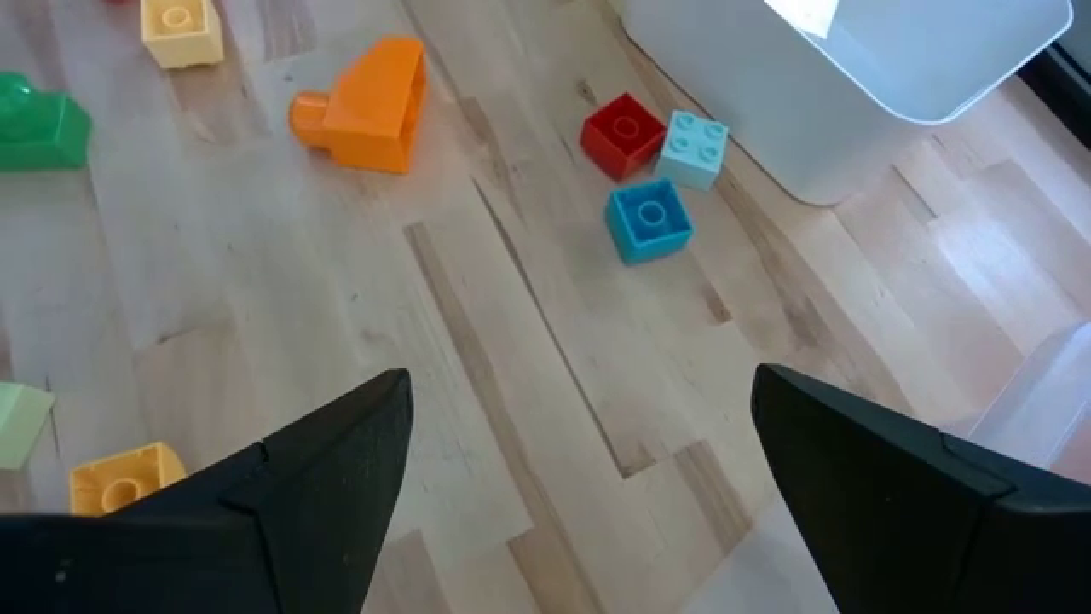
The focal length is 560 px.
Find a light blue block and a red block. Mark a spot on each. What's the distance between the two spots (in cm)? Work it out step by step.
Light blue block: pixel (694, 147), depth ≈ 28.9 cm
Red block: pixel (623, 137), depth ≈ 28.5 cm
Gap across the image ≈ 3.8 cm
Depth gap = 28.9 - 28.5 = 0.4 cm
Total distance = √(gap across the image² + depth gap²) = √(3.8² + 0.4²) = 3.8 cm
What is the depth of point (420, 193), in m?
0.29
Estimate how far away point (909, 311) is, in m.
0.29
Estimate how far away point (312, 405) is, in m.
0.24
